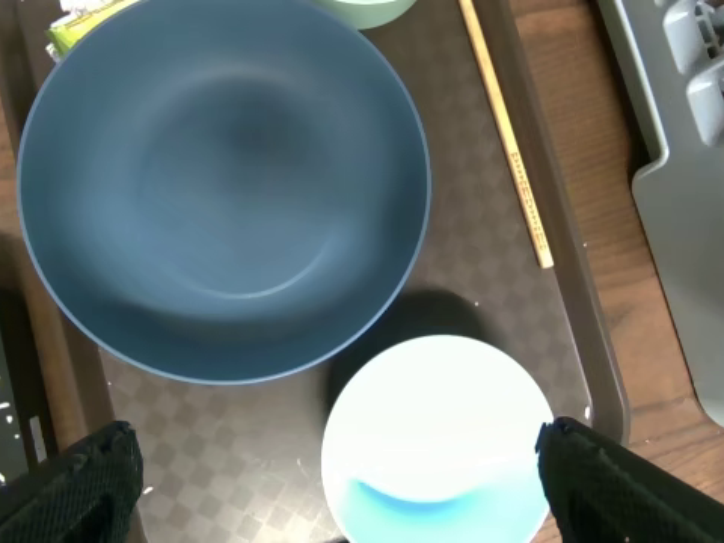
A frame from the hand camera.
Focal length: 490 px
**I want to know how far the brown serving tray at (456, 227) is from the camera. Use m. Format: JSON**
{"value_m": 0.301}

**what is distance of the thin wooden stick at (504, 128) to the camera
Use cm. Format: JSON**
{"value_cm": 30.5}

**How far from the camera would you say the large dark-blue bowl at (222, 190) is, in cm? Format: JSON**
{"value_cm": 28.2}

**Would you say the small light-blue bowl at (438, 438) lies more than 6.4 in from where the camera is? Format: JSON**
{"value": true}

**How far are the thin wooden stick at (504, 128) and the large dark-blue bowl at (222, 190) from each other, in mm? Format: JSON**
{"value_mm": 175}

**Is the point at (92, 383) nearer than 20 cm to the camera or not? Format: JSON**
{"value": false}

